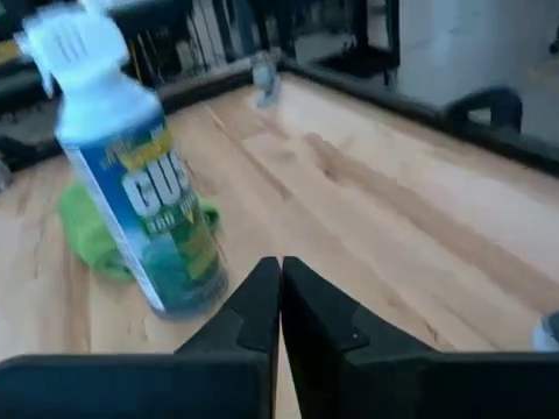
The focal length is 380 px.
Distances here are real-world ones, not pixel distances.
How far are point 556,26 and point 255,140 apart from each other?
3.68 meters

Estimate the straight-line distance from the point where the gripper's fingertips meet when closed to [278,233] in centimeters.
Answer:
24.6

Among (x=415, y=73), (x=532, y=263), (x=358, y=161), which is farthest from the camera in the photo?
(x=415, y=73)

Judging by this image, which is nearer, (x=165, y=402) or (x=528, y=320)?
(x=165, y=402)

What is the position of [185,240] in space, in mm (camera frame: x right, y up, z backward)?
(-65, -21, -258)

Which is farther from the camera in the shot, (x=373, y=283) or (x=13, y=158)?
(x=13, y=158)

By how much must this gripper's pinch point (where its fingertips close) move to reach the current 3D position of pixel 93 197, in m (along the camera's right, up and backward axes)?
(-0.117, 0.027, -0.119)

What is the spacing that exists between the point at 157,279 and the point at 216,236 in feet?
0.36

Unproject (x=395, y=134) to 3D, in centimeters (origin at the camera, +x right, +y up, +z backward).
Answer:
(13.7, 9.0, -46.9)

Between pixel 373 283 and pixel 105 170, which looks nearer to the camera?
pixel 105 170

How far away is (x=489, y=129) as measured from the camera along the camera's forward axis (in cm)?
40.9

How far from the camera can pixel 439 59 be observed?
10.371ft

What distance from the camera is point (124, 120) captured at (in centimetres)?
20.6

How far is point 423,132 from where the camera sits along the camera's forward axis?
460mm

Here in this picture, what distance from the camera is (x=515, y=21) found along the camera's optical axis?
11.461ft

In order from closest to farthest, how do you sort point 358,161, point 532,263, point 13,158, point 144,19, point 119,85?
point 119,85 < point 532,263 < point 358,161 < point 13,158 < point 144,19

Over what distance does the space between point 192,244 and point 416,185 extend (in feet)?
0.74

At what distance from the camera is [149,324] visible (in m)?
0.29

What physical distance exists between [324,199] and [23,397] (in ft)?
1.18

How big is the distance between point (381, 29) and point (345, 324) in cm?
357.8

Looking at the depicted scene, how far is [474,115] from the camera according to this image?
0.43m

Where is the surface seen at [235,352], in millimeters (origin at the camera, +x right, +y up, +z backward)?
(-7, -21, -56)

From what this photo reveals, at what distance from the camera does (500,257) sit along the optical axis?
0.939 ft

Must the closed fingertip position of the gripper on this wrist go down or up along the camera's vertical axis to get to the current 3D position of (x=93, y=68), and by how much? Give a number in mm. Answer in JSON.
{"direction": "up", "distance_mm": 96}

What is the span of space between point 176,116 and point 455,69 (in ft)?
9.28

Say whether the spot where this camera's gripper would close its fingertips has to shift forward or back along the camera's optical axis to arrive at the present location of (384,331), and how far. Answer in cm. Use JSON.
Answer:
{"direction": "back", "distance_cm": 4.2}

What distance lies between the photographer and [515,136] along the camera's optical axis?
0.39 m
